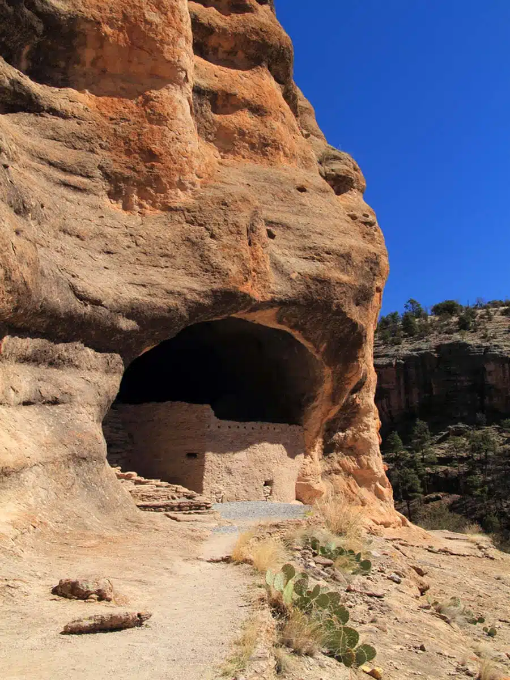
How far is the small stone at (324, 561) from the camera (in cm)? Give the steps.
Edge pixels: (313, 559), (333, 564)
True span ≈ 24.3 cm
Span in the image = √((333 - 313)² + (564 - 559)²) = 21 px
Focal length ≈ 700 px
Distance = focal length · true span / span in the image = 700 · 24.3 / 21 = 810.0 cm
